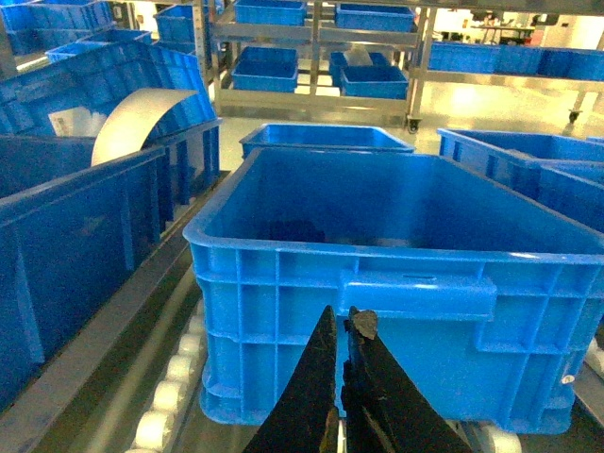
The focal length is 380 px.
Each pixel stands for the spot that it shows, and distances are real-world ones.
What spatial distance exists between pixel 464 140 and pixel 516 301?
0.694 meters

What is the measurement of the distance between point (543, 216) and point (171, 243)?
1.643 ft

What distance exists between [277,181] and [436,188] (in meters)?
0.263

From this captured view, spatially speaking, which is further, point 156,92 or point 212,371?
point 156,92

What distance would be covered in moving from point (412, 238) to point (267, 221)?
25.7cm

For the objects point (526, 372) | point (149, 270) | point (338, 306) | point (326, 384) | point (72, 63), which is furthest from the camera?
point (72, 63)

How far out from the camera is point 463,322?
0.277m

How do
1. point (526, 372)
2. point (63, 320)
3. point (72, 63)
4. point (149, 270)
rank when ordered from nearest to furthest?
point (526, 372) → point (63, 320) → point (149, 270) → point (72, 63)

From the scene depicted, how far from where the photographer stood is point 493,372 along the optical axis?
297 millimetres

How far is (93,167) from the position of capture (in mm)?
418

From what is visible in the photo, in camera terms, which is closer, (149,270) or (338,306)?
(338,306)

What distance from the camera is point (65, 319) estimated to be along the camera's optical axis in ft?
1.260

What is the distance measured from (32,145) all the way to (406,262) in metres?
0.612

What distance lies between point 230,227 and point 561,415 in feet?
1.068

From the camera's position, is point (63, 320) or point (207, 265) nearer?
point (207, 265)

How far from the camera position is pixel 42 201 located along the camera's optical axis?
1.080 ft

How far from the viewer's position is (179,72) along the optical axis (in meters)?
0.831

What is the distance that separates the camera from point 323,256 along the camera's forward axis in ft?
0.830

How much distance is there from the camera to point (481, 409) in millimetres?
312

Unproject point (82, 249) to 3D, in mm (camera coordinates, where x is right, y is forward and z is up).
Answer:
(-243, 405, -15)

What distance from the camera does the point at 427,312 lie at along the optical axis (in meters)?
0.252

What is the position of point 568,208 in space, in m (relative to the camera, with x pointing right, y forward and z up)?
(0.374, 0.552, 0.040)

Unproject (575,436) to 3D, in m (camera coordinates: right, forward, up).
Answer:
(0.238, 0.343, -0.181)
